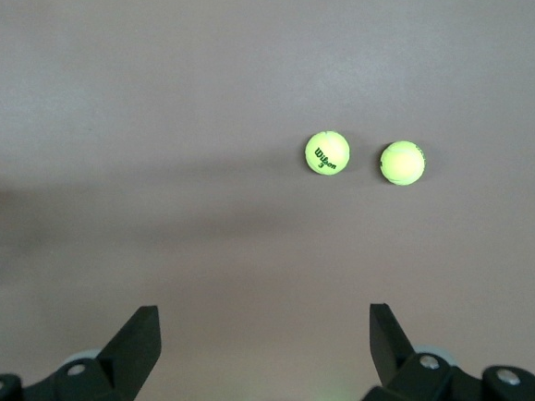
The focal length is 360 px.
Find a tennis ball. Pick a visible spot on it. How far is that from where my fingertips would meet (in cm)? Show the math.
Where the fingertips would meet: at (265, 310), depth: about 16.4 cm
Tennis ball: at (328, 149), depth: about 52.3 cm
Forward = object depth - fingertip depth = 52.3 - 16.4 = 35.9 cm
Right of the fingertips: about 6.9 cm
Down from the fingertips: about -10.6 cm
Total distance = sqrt(forward^2 + right^2 + down^2) = sqrt(35.9^2 + 6.9^2 + (-10.6)^2) = 38.1 cm
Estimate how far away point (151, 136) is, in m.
0.59
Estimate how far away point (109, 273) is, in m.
0.64
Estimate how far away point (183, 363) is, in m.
0.67
